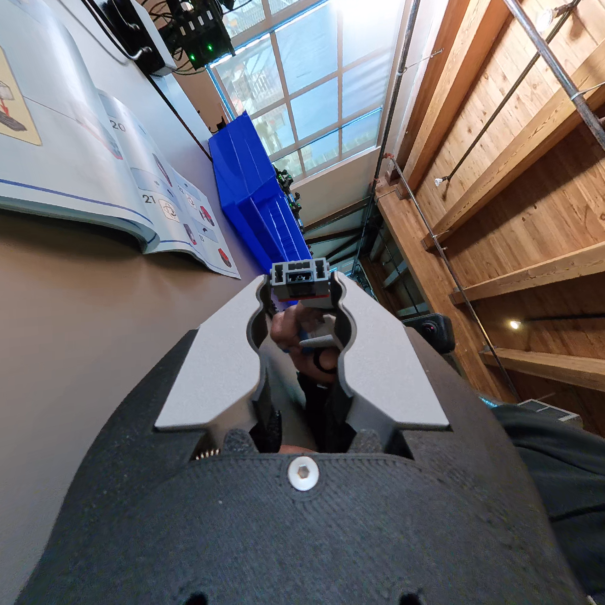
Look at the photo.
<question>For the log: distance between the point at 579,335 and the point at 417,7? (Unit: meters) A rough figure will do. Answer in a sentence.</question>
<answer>The straight-line distance between the point at 579,335 and the point at 417,7 is 3.85 m.</answer>
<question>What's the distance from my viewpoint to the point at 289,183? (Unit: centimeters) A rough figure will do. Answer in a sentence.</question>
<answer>From the viewpoint of this photo, the point at 289,183 is 250 cm away.</answer>
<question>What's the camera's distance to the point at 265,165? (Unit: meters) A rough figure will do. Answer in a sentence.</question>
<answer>The point at 265,165 has a depth from the camera of 0.42 m.</answer>
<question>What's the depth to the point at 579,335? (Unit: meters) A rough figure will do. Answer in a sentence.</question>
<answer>In this image, the depth of the point at 579,335 is roughly 2.99 m.</answer>
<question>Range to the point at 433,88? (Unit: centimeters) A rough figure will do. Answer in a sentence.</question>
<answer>The point at 433,88 appears at a camera distance of 338 cm.</answer>
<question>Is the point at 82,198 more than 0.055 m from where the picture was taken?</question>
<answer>yep</answer>
